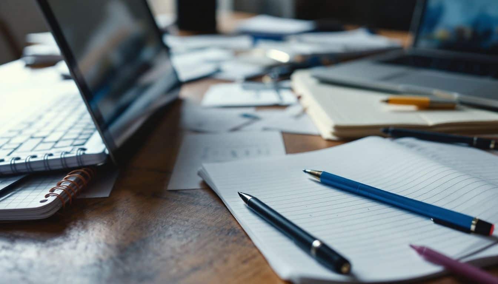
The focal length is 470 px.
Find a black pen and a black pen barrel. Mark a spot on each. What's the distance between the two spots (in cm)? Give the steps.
Black pen: at (298, 236), depth ~ 37.7 cm
Black pen barrel: at (441, 137), depth ~ 54.5 cm
Offset in the image plane ~ 20.3 cm
Depth offset = 54.5 - 37.7 = 16.8 cm
Total distance = sqrt(offset in the image plane**2 + depth offset**2) = sqrt(20.3**2 + 16.8**2) = 26.4 cm
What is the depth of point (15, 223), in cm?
42.3
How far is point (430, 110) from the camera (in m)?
0.61
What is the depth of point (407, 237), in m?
0.39
